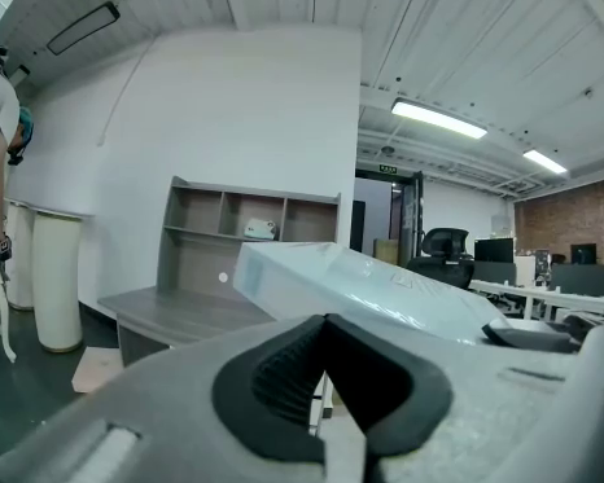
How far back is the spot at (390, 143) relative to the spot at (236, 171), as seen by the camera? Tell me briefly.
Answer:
by 150.8 centimetres
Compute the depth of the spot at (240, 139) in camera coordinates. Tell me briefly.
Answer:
103.9 centimetres.
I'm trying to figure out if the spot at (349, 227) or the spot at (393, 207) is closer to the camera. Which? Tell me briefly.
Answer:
The spot at (349, 227), it seems.
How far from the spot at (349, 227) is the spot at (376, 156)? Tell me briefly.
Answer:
Somewhere around 274.7 centimetres.
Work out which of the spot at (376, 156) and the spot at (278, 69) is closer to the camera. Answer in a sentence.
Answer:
The closer one is the spot at (278, 69).
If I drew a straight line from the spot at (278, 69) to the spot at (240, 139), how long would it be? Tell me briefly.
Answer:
Around 58.9 centimetres.
